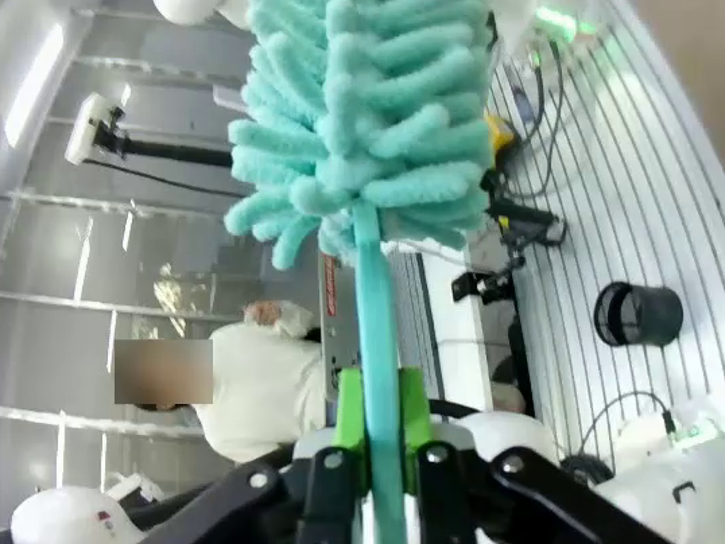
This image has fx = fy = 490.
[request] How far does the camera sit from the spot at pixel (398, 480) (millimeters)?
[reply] 120 millimeters from the camera.
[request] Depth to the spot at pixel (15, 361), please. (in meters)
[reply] That's 1.986 meters.
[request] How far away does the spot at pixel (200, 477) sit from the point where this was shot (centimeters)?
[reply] It's roughly 220.8 centimeters from the lens.
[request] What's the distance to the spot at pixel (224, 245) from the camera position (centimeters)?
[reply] Maybe 276.3 centimeters.
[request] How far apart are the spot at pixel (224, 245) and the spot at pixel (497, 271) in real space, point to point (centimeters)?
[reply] roughly 219.3 centimeters
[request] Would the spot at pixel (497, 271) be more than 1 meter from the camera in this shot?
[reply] nope
